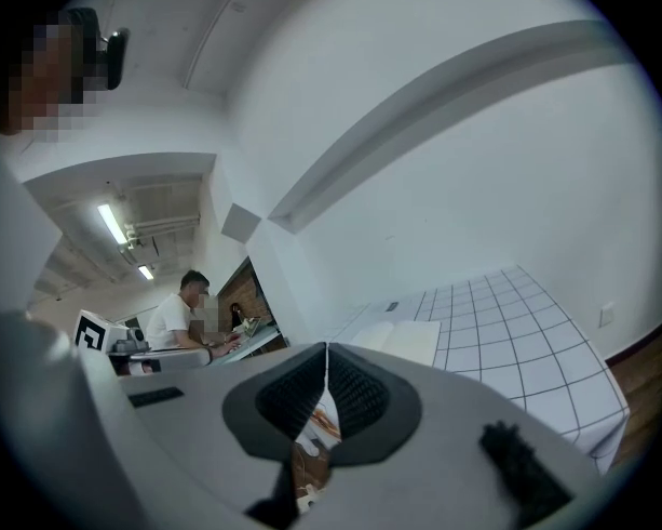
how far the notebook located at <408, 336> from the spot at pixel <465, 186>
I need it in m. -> 0.544 m.
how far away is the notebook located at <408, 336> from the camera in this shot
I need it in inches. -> 15.6 in.
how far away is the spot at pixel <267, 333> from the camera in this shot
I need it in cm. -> 120.6 cm.
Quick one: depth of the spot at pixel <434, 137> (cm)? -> 45.2 cm.
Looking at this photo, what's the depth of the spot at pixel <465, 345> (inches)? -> 10.4 in.
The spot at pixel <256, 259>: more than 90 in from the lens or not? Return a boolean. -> False
